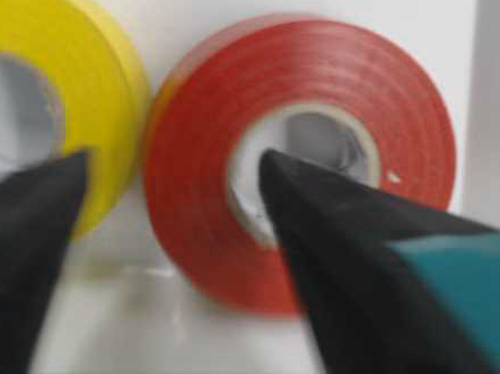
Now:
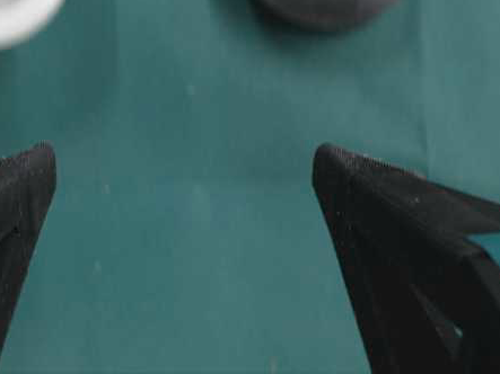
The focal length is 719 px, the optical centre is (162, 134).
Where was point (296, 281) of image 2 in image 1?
out of view
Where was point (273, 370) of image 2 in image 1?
out of view
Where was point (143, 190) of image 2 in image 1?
out of view
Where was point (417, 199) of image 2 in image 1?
on the gripper
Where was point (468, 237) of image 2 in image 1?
on the gripper
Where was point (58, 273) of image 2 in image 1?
out of view
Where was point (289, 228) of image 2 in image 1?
out of view
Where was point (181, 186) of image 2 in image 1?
out of view
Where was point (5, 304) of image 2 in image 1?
on the gripper
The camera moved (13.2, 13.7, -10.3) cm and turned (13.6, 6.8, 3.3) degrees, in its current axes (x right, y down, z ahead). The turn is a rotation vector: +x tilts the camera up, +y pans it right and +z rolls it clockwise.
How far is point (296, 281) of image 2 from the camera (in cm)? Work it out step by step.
Same point in image 1: out of view, so can't triangulate
Estimated depth ≈ 28.3 cm
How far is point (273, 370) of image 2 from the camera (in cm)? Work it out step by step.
Same point in image 1: out of view, so can't triangulate
Estimated depth ≈ 28.1 cm
